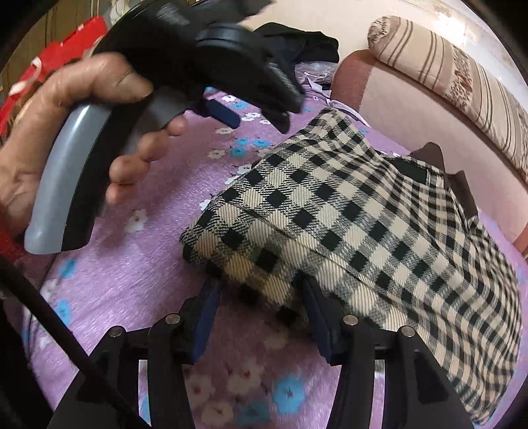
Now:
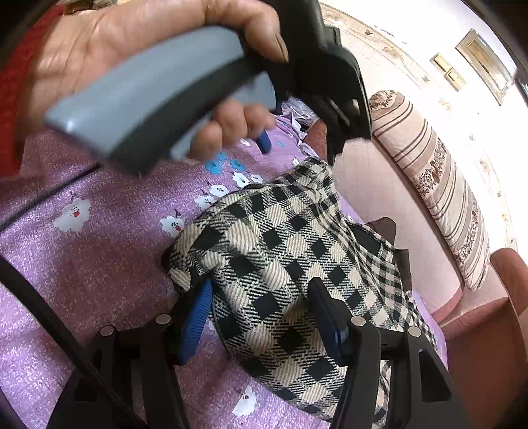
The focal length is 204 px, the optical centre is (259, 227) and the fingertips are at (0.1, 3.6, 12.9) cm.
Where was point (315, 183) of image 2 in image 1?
[327, 130]
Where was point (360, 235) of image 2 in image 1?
[402, 166]
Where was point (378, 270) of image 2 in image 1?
[427, 197]
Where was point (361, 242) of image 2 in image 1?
[405, 172]
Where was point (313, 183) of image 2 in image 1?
[324, 131]
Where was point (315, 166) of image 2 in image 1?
[325, 115]
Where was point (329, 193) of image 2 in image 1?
[351, 134]
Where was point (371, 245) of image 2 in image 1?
[416, 173]
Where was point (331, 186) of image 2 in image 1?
[351, 127]
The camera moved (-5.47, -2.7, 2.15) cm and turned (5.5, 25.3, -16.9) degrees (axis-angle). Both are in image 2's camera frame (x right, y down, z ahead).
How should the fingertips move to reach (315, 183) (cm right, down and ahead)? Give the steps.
Same point in image 1: (327, 130)
Lens distortion: too large to triangulate
Depth ~ 23.2 cm
Right of the camera ~ 6.7 cm
Down from the camera ~ -5.2 cm
Offset = (right, down, depth) - fingertips = (6.7, -5.2, 23.2) - (0.1, 3.6, 12.9) = (6.6, -8.8, 10.3) cm
Between the fingers? no
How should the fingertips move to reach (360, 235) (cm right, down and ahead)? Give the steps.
Same point in image 1: (402, 166)
Lens distortion: too large to triangulate
Depth ~ 28.2 cm
Right of the camera ~ 15.2 cm
Down from the camera ~ 1.3 cm
Offset = (right, down, depth) - fingertips = (15.2, 1.3, 28.2) - (0.1, 3.6, 12.9) = (15.1, -2.3, 15.3) cm
Between the fingers? no
